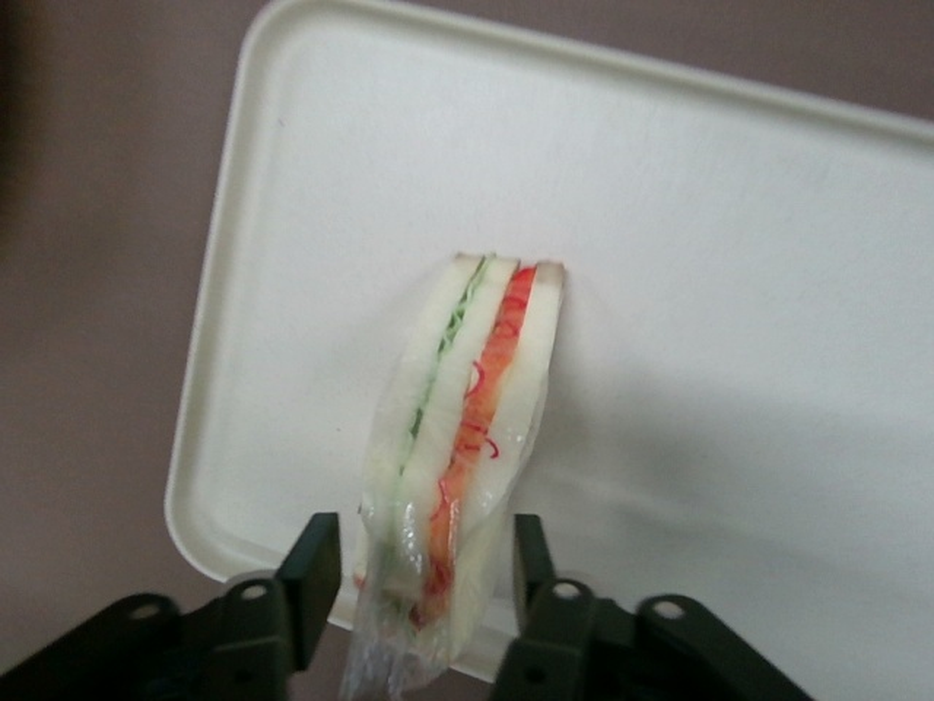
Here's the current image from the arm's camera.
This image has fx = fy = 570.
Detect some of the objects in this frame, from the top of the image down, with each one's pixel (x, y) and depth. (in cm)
white tray: [739, 418]; 23.0 cm
wrapped sandwich: [454, 428]; 17.2 cm

